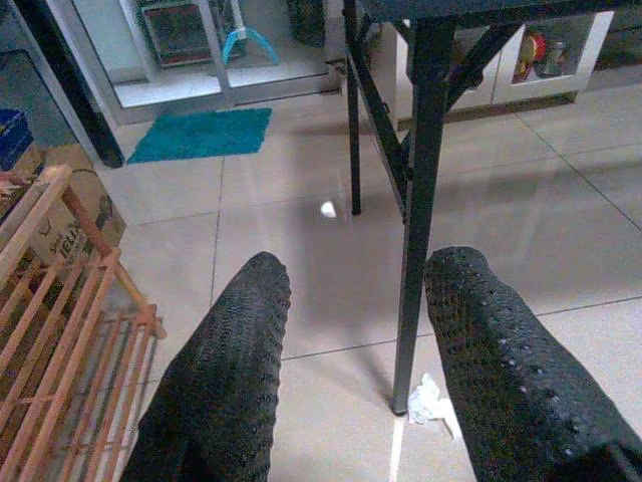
How far is the spot at pixel x=71, y=75 from me, looking through this camera? (in millimeters)
=> 1219 mm.
Work out how far the spot at pixel x=213, y=201 is from the table leg at x=416, y=200. (in millimeters)
=> 920 mm.
What is the true 3D distance from the spot at pixel x=408, y=174 to the spot at pixel x=626, y=352? (in millimeters)
=> 674 mm.
What's the camera's distance to the spot at pixel x=451, y=323? (in millimeters)
=> 82 mm.
Which is further into the scene, the spot at pixel x=408, y=174 or the spot at pixel x=213, y=201?
=> The spot at pixel x=213, y=201.
Any idea how far the spot at pixel x=71, y=75 is from the spot at pixel x=557, y=145? (in millimeters)
=> 1503 mm.
